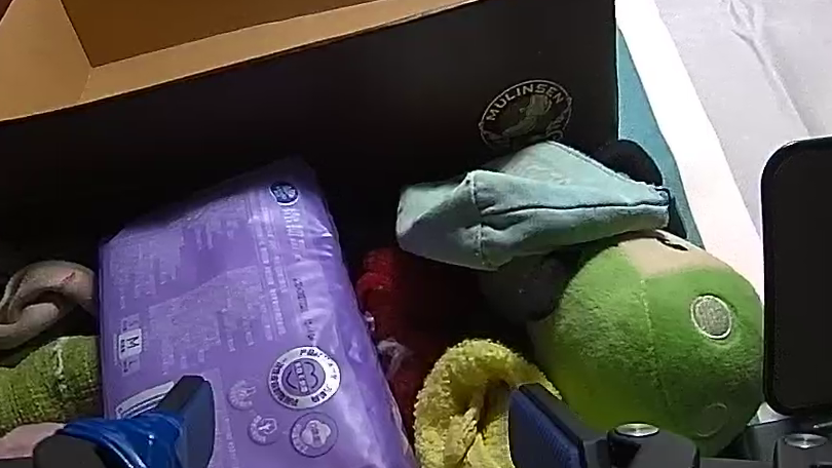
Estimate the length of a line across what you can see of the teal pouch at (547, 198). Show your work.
Actual size ≈ 8.6 cm
Edges: (396, 237), (630, 178)
Apparent size = sqrt((630 - 396)^2 + (237 - 178)^2) = 241 px
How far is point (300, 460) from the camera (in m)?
0.222
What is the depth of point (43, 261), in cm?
32.1
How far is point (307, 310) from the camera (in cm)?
26.0
